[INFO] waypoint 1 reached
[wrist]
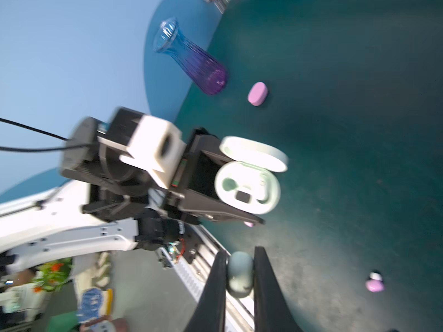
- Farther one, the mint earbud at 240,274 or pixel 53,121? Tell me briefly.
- It would be pixel 53,121.
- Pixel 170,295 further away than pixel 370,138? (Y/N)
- Y
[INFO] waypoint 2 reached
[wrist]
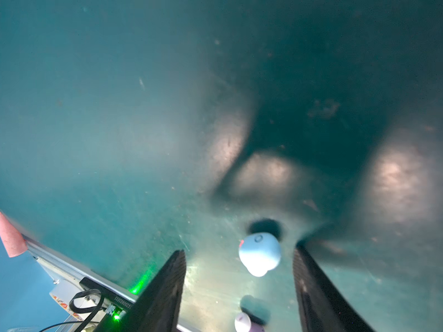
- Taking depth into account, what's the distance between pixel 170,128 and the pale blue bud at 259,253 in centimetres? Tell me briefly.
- Close to 6.9 centimetres.
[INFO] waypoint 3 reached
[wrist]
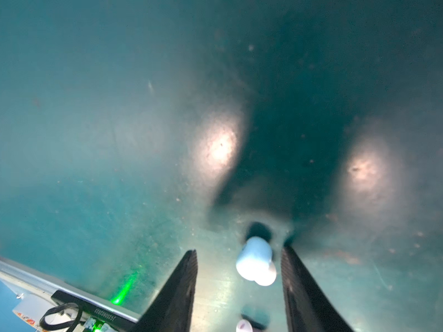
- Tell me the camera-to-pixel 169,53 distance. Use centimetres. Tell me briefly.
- 6.5 centimetres or so.
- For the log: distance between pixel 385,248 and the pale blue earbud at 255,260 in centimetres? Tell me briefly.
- About 5.5 centimetres apart.
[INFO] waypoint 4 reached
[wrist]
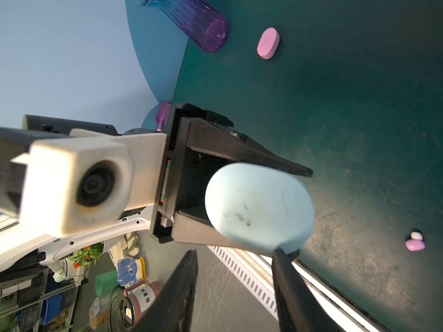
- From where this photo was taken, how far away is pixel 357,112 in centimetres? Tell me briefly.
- Pixel 357,112 sits about 31.8 centimetres away.
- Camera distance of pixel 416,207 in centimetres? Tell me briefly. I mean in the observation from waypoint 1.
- 28.1 centimetres.
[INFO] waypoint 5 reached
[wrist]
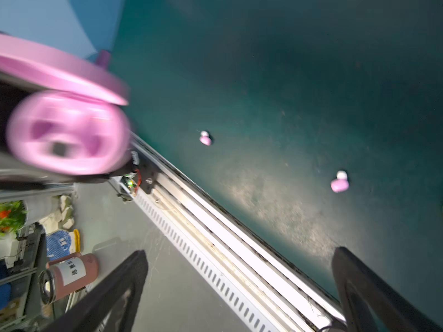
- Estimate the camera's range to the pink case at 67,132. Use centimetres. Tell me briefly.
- That's 9.7 centimetres.
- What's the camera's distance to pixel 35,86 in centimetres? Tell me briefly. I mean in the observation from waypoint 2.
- Pixel 35,86 sits about 12.3 centimetres away.
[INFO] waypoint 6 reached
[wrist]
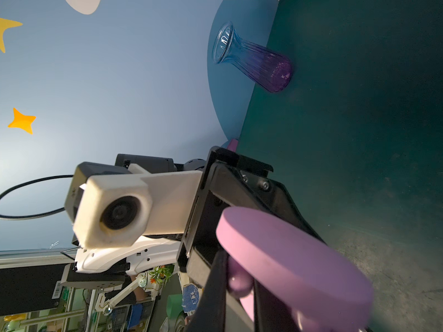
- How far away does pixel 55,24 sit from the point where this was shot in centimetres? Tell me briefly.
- Approximately 47.4 centimetres.
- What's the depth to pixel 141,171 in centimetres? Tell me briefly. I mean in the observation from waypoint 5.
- 48.9 centimetres, roughly.
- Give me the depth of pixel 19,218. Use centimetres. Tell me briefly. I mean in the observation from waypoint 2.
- The camera is 33.4 centimetres from pixel 19,218.
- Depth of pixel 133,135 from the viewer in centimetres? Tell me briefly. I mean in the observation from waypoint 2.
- Close to 10.5 centimetres.
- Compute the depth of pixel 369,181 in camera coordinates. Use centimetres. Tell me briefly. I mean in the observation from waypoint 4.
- Estimated at 30.9 centimetres.
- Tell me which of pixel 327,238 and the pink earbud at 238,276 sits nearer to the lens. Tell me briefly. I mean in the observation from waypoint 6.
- The nearer one is the pink earbud at 238,276.
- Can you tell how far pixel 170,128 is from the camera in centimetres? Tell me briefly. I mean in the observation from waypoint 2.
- I'd say 9.1 centimetres.
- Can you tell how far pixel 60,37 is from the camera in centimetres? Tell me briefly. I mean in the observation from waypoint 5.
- Its depth is about 53.1 centimetres.
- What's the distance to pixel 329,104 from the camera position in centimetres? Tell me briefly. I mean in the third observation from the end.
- About 34.8 centimetres from the camera.
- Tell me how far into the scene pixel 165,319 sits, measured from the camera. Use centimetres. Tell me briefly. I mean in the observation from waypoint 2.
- Roughly 8.3 centimetres.
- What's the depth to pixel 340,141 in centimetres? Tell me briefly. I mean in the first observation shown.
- 36.6 centimetres.
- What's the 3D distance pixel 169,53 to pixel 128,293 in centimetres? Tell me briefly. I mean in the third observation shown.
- They're about 23.2 centimetres apart.
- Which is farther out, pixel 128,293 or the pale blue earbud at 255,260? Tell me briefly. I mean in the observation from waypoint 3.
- The farther one is pixel 128,293.
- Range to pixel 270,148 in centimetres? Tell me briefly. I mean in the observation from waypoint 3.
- The camera is 7.0 centimetres from pixel 270,148.
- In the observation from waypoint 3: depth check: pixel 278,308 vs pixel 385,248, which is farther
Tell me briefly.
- Pixel 278,308 is farther.
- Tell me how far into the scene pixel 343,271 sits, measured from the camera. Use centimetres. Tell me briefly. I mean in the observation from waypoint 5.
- 8.6 centimetres.
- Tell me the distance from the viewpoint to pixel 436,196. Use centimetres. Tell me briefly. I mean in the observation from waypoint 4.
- The depth is 25.7 centimetres.
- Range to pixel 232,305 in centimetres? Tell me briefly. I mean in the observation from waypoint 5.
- Pixel 232,305 sits about 35.6 centimetres away.
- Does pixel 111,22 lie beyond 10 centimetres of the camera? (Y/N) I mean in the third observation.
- N
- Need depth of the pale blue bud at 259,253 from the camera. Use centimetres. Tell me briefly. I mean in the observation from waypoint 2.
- It's roughly 8.7 centimetres from the lens.
